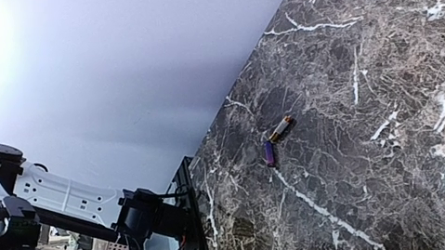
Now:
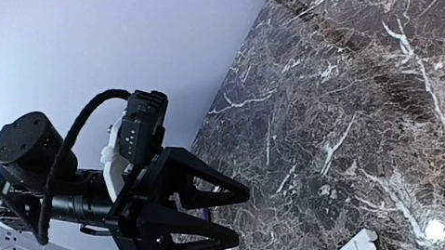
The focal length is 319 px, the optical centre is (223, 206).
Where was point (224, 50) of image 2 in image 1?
out of view
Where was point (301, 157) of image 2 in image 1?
[405, 103]
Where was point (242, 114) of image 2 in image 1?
[314, 39]
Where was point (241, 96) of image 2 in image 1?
[310, 18]
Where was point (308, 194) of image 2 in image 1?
[417, 151]
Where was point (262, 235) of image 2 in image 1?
[351, 188]
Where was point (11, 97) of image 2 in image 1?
[34, 12]
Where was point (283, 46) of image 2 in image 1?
out of view
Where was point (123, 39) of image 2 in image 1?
out of view
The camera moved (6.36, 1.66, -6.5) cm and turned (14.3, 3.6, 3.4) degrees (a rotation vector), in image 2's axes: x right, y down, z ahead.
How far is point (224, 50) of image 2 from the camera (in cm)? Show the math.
Match in image 1: out of view, so can't triangulate
Depth ≈ 71.9 cm
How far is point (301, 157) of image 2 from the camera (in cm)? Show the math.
Match in image 1: (405, 103)
Lens distortion: too large to triangulate
Depth ≈ 34.9 cm
